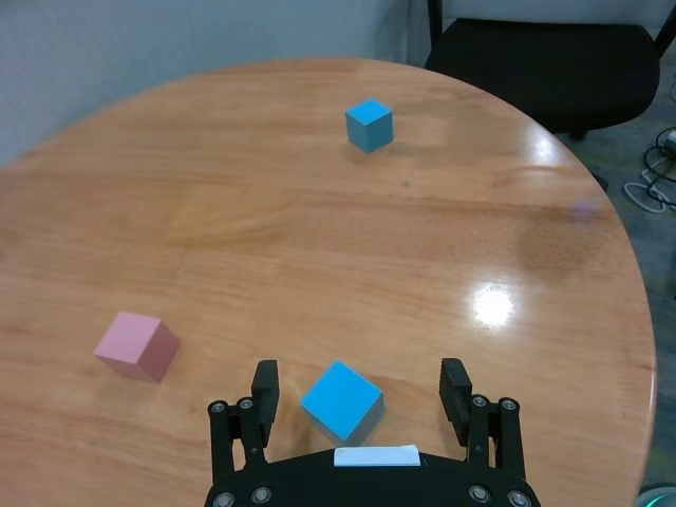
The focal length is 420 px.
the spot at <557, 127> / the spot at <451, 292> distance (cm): 85.8
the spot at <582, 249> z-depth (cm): 27.5
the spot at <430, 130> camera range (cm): 38.0
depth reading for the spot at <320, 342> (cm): 25.9
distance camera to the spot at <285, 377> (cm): 24.7
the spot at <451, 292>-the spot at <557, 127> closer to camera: spot at <451, 292>
